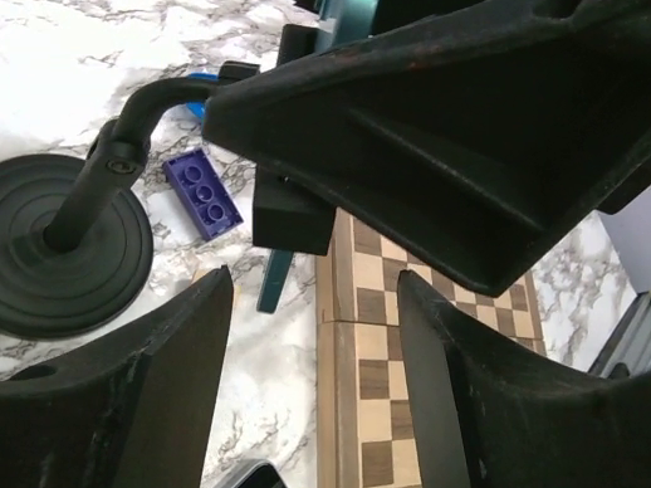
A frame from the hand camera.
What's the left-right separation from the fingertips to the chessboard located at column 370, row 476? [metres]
right 0.032
